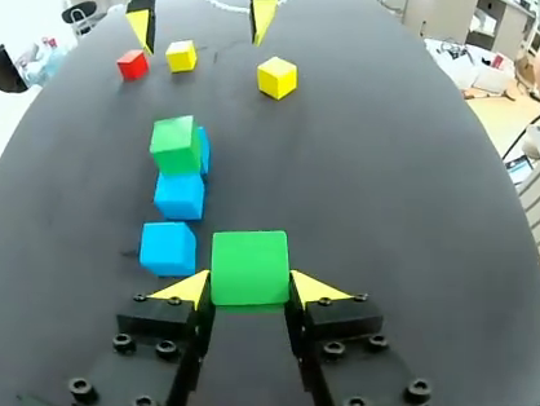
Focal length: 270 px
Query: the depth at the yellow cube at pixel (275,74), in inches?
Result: Its depth is about 10.6 inches.
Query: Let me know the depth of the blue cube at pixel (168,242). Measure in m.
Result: About 0.173 metres.
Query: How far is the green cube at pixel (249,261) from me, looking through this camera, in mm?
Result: It's 105 millimetres away.
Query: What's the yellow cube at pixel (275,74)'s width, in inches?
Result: I'd put it at 1.7 inches.
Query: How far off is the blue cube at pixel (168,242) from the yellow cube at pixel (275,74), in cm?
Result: ~19.4 centimetres
